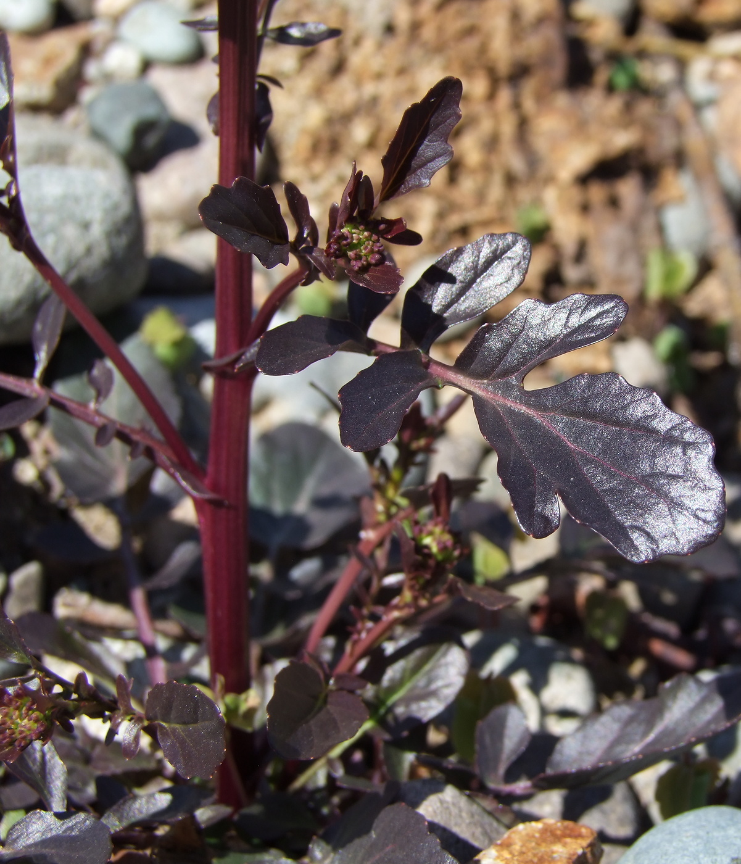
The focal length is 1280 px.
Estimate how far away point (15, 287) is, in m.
0.30
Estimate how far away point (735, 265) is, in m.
0.40
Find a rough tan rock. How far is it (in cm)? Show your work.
Pixel: (49, 66)
Endpoints: (20, 109), (74, 24)
Apparent size = √((74 − 20)² + (109 − 24)²) = 101 px
True size ≈ 3.2 cm
Depth = focal length × true size ÷ apparent size = 1280 × 3.2 ÷ 101 = 40.6 cm
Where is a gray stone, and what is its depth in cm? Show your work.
Pixel: (687, 220)
Endpoints: (685, 168), (693, 254)
Apparent size = √((693 − 685)² + (254 − 168)²) = 86 px
True size ≈ 2.8 cm
Depth = focal length × true size ÷ apparent size = 1280 × 2.8 ÷ 86 = 41.7 cm
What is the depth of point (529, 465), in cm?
19.5
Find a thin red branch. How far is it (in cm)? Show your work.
Pixel: (110, 352)
Endpoints: (21, 229), (203, 474)
Apparent size = √((203 − 21)² + (474 − 229)²) = 305 px
True size ≈ 5.3 cm
Depth = focal length × true size ÷ apparent size = 1280 × 5.3 ÷ 305 = 22.2 cm
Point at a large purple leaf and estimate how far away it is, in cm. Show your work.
Pixel: (590, 437)
Endpoints: (481, 328), (699, 546)
Apparent size = √((699 − 481)² + (546 − 328)²) = 308 px
True size ≈ 4.7 cm
Depth = focal length × true size ÷ apparent size = 1280 × 4.7 ÷ 308 = 19.5 cm
